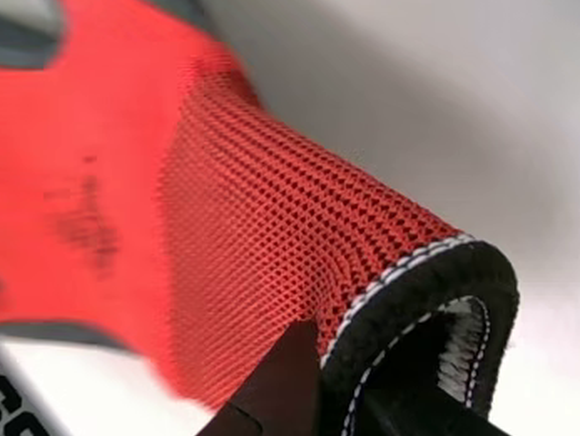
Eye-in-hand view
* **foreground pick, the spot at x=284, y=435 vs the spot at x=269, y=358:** The spot at x=284, y=435
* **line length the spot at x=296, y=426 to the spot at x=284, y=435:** 0.2 cm
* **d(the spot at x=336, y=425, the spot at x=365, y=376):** 0.9 cm
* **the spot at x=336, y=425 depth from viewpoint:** 8.6 cm
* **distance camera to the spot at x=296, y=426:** 6.7 cm
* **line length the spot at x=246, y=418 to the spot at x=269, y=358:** 1.9 cm
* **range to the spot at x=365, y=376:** 8.2 cm
